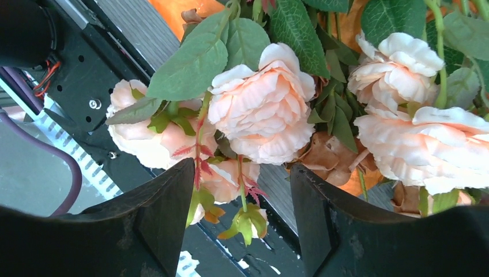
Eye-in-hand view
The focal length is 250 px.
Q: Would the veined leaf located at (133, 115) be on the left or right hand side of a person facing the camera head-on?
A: right
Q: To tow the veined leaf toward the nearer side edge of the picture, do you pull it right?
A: no
